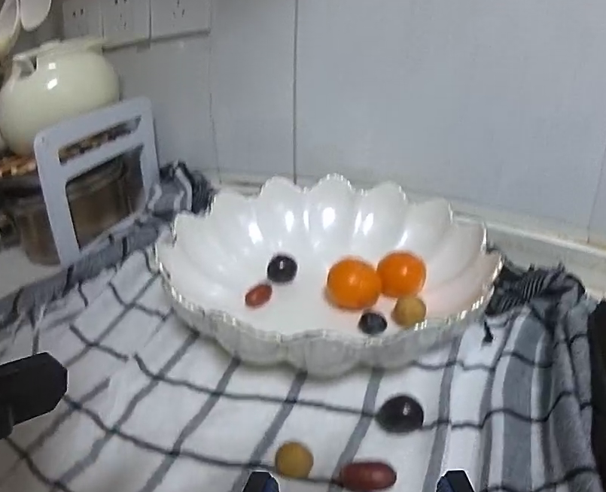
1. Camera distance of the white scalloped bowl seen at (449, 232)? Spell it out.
forty-four centimetres
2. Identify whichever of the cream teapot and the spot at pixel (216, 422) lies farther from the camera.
the cream teapot
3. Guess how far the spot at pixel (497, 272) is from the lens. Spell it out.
thirty-four centimetres
